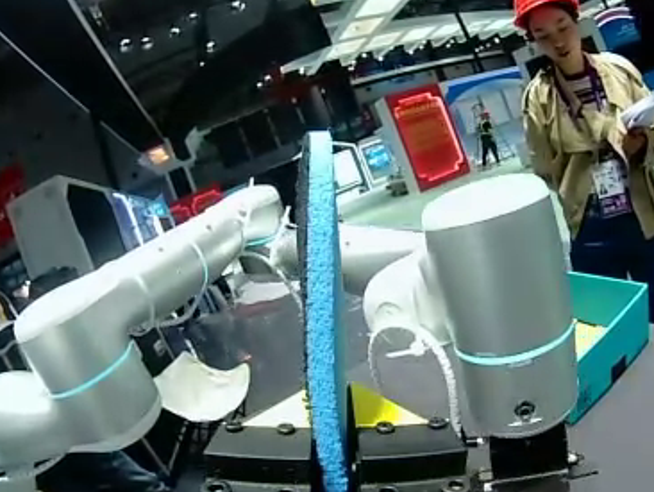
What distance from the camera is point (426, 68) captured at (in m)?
8.175

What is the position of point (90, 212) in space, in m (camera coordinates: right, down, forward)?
(-3.635, -0.527, 4.992)

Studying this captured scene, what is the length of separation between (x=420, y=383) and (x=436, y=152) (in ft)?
25.181

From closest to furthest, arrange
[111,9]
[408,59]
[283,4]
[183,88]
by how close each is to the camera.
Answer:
[111,9], [283,4], [183,88], [408,59]

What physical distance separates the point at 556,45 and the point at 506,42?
378.64 inches

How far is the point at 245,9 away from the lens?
20.785ft

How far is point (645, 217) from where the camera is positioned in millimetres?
867

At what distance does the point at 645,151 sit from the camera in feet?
2.622

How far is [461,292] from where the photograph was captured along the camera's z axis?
0.767ft

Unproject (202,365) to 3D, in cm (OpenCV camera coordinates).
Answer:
(-81.1, 77.6, 229.1)

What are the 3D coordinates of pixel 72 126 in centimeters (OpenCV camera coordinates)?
(-522.5, -245.7, 621.3)

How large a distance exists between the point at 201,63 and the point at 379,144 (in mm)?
4355

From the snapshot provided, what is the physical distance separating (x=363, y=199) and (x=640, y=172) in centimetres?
761.5

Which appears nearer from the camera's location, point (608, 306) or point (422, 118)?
point (608, 306)

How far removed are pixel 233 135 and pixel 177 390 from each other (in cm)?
672.2

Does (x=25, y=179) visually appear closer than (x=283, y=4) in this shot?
Yes

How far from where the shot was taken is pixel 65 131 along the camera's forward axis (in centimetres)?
603.6

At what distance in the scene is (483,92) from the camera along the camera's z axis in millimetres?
7747

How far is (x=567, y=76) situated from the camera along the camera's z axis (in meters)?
0.934

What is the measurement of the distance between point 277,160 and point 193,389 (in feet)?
21.200

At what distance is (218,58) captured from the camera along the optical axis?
7342mm

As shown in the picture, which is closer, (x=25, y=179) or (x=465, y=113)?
(x=25, y=179)

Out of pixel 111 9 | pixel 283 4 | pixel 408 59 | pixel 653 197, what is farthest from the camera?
pixel 408 59
